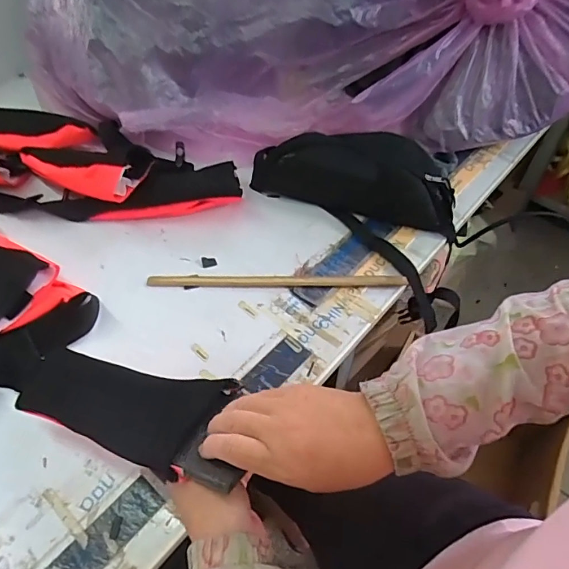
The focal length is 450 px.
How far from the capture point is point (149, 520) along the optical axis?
43.8 cm

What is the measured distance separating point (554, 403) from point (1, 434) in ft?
1.734

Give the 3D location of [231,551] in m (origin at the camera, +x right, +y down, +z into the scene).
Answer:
(-0.037, 0.187, 0.316)

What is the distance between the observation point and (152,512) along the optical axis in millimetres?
442

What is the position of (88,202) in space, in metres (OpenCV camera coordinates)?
(-0.294, -0.123, 0.670)

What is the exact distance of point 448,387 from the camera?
0.330 m

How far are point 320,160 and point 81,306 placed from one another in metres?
0.376

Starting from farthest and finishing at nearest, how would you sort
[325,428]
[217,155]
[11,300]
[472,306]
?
[472,306] > [217,155] > [11,300] > [325,428]

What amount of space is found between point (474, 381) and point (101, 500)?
0.370 metres

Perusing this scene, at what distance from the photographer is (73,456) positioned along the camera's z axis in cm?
47.7

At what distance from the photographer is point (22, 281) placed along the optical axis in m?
0.549

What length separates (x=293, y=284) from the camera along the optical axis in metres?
0.589

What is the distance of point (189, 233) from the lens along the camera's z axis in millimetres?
642

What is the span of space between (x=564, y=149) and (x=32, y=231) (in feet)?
4.917

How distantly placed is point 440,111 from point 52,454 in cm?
70.5

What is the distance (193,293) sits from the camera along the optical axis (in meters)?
0.592

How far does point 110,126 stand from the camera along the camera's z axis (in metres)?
0.717

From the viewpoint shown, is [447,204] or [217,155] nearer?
[447,204]

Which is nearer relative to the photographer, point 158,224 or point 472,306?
point 158,224

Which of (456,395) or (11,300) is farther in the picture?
(11,300)

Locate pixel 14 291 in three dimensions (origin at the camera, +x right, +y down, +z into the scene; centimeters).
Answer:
(-32.9, 0.9, 54.4)

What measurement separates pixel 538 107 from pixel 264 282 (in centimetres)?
49.7

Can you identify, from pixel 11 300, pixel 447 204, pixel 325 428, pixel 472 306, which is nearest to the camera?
pixel 325 428
